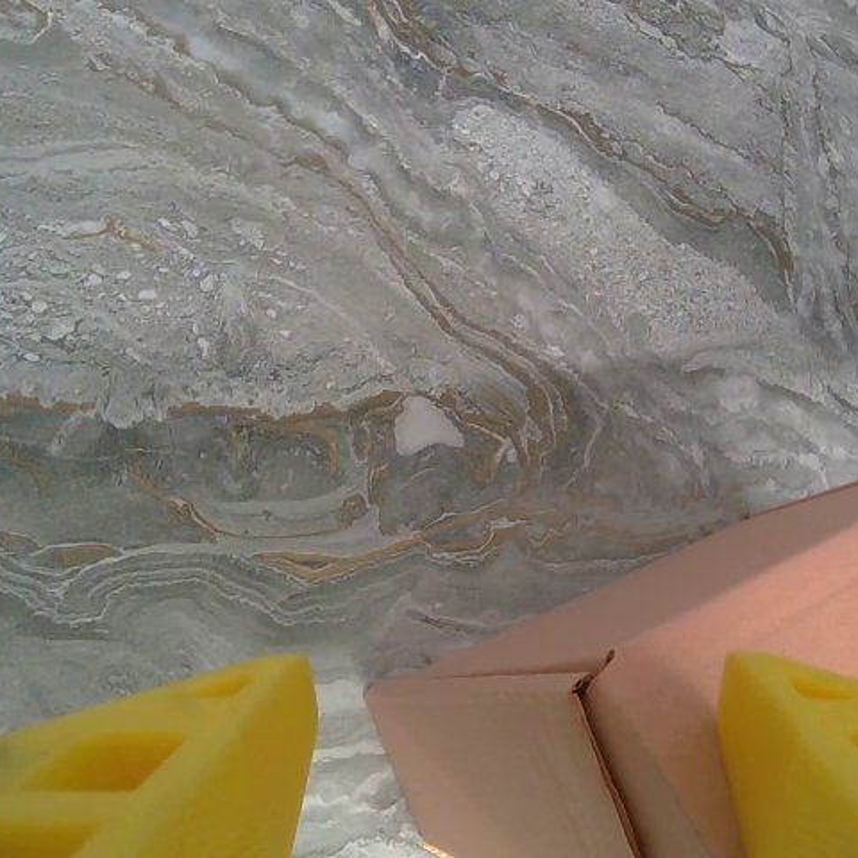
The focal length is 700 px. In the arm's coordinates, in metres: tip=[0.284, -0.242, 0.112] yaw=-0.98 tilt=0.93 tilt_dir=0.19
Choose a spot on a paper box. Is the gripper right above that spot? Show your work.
Paper box: at (783, 608)
Where the gripper would land: (334, 701)
Offset right in the picture ~ 0.045 m
Offset up in the picture ~ 0.013 m
Picture right, in the arm's axes = (cos(yaw), sin(yaw)) = (cos(-0.98), sin(-0.98)) = (0.557, -0.830)
Picture up, in the arm's axes = (-sin(yaw), cos(yaw)) = (0.830, 0.557)
Move = offset right * picture right + offset up * picture up = 0.045 * (0.557, -0.830) + 0.013 * (0.830, 0.557) = (0.036, -0.030) m
Target = tip + move = (0.284, -0.242) + (0.036, -0.030) = (0.320, -0.272) m
Length of the move = sqrt(0.036**2 + (-0.030)**2) = 0.047 m
Lined up (within 0.02 m)? 0.047 >= 0.02, so no
